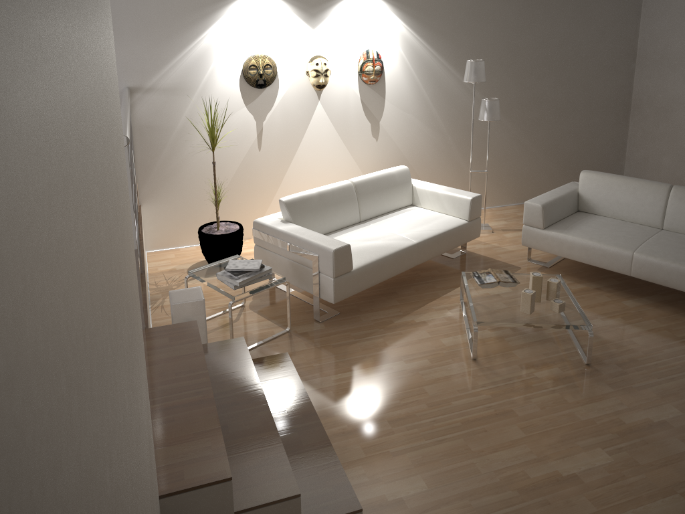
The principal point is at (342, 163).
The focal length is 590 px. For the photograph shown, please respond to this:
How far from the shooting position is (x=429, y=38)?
5.80 metres

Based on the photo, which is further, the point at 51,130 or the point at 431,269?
the point at 431,269

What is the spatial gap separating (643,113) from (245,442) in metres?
5.96

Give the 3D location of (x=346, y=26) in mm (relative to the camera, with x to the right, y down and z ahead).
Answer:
(34, -1280, 5485)

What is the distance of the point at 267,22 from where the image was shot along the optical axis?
5236mm

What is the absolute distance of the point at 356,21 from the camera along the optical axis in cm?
551

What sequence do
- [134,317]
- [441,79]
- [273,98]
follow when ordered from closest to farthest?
[134,317] → [273,98] → [441,79]

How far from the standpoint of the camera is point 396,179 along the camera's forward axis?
5.20 meters

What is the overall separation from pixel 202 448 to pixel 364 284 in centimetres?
200

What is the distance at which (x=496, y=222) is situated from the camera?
6.03 m

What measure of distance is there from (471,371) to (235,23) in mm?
3425

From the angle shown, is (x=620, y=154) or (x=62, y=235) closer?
(x=62, y=235)

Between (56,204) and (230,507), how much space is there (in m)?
2.18

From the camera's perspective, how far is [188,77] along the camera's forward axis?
5.11 meters

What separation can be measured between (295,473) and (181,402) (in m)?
0.57

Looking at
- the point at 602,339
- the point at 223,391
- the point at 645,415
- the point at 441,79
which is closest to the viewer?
the point at 223,391

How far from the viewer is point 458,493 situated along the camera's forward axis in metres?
2.58

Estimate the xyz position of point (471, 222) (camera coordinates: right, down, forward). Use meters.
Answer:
(1.10, 0.50, 4.97)

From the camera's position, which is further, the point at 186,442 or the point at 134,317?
the point at 186,442

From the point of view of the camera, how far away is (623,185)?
487 cm

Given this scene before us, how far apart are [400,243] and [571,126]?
3.23 meters

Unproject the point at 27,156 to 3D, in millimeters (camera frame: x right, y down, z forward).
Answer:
(-137, -3, 255)

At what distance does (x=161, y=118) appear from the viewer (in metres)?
5.11
